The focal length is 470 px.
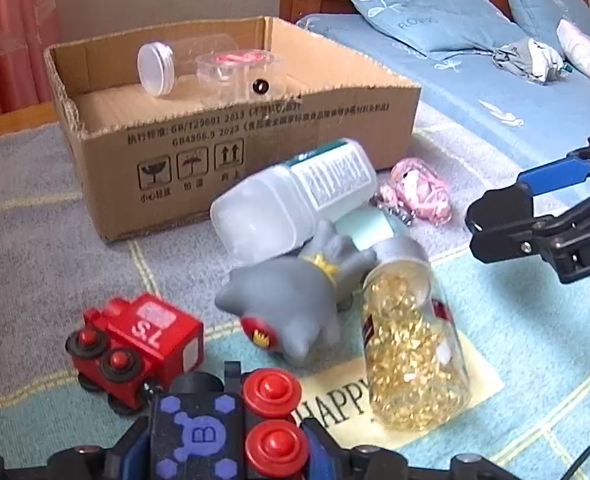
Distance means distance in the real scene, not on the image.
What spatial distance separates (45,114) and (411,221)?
0.368 meters

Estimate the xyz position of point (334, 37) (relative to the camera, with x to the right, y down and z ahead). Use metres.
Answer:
(0.120, -0.549, 1.178)

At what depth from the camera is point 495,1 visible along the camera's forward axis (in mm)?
1590

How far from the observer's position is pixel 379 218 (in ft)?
0.952

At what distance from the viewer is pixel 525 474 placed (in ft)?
0.611

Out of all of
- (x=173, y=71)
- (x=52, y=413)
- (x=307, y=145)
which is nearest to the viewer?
(x=52, y=413)

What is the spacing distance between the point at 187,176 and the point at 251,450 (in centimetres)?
19.6

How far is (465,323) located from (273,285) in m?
0.125

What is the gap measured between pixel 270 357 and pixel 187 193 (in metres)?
0.119

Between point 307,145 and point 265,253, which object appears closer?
point 265,253

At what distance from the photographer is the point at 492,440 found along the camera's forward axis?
0.200m

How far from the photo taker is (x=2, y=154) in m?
0.348

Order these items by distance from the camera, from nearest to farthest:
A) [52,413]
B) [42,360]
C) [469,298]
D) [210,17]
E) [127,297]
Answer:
[52,413]
[42,360]
[127,297]
[469,298]
[210,17]

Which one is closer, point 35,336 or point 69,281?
point 35,336

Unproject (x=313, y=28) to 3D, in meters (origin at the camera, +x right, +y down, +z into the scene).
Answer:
(0.069, -0.615, 1.258)

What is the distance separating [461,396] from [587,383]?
11.3cm

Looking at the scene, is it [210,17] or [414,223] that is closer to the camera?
[414,223]

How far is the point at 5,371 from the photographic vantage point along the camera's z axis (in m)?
0.196

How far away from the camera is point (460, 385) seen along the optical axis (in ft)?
0.628

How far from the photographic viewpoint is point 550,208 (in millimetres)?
383

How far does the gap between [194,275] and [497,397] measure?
0.182 meters

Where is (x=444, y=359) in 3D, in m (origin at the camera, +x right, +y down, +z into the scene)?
(0.066, 0.049, 0.191)

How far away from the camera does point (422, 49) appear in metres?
1.133
